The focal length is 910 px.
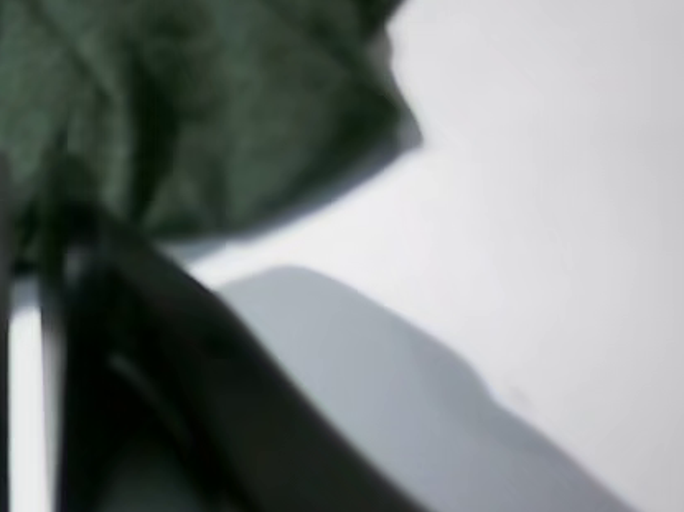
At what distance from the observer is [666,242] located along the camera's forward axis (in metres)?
0.13

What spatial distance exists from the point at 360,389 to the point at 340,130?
0.125 ft

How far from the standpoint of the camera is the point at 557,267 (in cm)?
13.2

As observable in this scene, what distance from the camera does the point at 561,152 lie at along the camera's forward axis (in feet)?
0.44

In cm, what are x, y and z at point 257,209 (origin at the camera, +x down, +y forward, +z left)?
(-0.7, 14.4, 1.3)

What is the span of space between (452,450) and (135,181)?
0.06m

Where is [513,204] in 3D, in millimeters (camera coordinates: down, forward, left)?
(-7, 134, -21)

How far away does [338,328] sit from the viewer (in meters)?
0.14

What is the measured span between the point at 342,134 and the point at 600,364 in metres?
0.05

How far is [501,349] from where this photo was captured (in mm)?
133

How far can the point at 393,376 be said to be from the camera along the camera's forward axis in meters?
0.14

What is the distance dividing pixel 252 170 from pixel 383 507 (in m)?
0.08

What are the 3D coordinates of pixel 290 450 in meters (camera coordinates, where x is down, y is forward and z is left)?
(0.015, 0.071, 0.004)

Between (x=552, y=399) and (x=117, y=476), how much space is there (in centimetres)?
6.4

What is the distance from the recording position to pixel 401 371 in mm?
137

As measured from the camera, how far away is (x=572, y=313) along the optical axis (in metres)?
0.13

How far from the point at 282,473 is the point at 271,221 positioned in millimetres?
80

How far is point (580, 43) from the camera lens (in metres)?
0.13
